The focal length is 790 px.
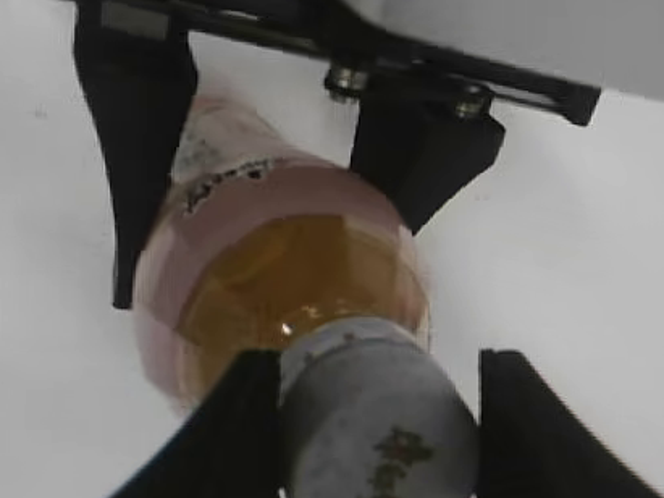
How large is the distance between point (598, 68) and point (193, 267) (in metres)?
0.08

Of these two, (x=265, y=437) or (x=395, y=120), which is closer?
(x=265, y=437)

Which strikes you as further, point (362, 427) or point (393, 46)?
point (393, 46)

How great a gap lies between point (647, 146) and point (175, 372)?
0.28 metres

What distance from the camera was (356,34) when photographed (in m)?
0.15

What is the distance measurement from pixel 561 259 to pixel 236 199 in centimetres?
24.6

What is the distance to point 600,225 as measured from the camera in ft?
1.19

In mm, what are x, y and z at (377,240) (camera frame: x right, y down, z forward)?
(8, -2, 147)

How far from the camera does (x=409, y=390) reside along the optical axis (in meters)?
0.11

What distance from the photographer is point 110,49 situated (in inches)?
5.97

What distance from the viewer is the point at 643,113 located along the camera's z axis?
13.95 inches

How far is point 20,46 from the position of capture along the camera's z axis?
0.917 ft

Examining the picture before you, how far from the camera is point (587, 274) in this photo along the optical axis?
14.46 inches

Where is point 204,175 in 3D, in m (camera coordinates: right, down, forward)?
(-0.026, -0.015, 0.166)

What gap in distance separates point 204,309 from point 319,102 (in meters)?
0.18

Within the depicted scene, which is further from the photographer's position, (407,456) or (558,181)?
(558,181)

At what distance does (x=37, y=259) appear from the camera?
29.8cm

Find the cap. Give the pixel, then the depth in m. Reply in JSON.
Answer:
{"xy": [377, 447], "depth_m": 0.107}
